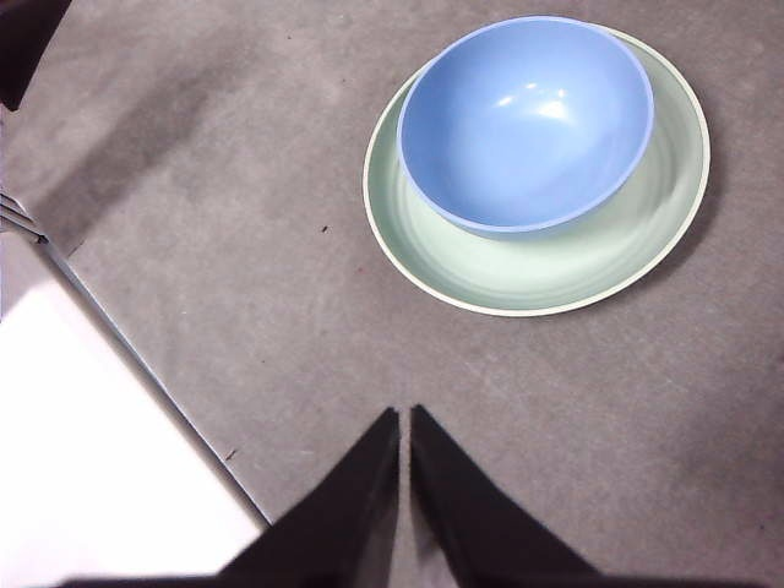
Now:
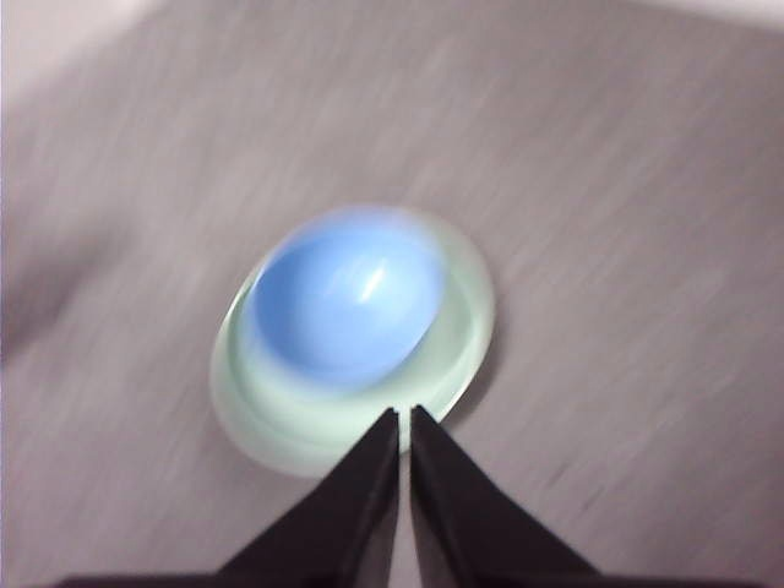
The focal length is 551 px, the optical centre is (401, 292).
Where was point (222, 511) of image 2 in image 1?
[367, 355]
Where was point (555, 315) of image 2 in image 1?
out of view
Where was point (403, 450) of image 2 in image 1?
[577, 314]
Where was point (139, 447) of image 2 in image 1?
[280, 280]
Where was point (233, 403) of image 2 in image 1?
[376, 242]
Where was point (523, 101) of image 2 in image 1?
out of view
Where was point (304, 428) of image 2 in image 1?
[457, 277]
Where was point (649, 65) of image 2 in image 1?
out of view
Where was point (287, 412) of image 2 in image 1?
[437, 257]
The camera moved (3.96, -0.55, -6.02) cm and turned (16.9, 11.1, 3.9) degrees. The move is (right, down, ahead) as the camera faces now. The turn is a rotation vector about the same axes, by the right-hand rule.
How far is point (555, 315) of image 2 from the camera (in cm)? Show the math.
Match in image 1: out of view, so can't triangulate
Estimated depth ≈ 41.6 cm
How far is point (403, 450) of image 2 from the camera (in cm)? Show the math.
Match in image 1: (577, 314)
Lens distortion: small
With the camera's turn undone = (577, 314) rotated by (-16.9, -11.1, -3.9) degrees = (477, 471)
Shift in x = 477 - 403 = 74 px
Pixels from centre = 477 - 401 = 76 px
Depth = (focal length * move right - pixels from centre * move ahead) / shift = (551 * 3.96 - 76 * (-6.02)) / 74 = (2181.96 - (-457.52)) / 74 = 2639.48 / 74 = 35.7 cm
